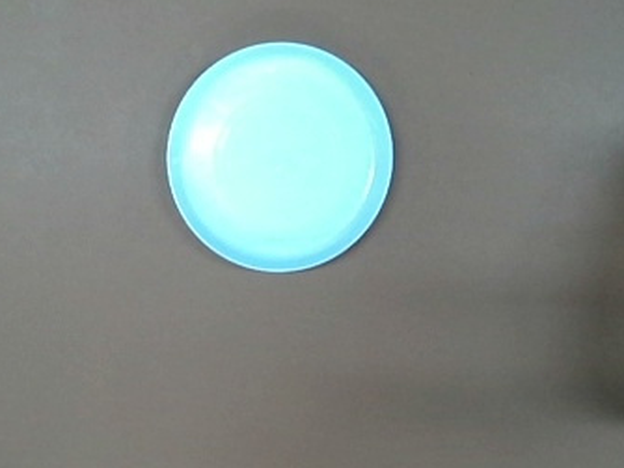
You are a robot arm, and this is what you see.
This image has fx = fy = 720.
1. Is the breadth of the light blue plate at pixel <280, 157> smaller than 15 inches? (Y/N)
Y.
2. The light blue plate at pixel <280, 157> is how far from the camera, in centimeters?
60.5 centimeters.
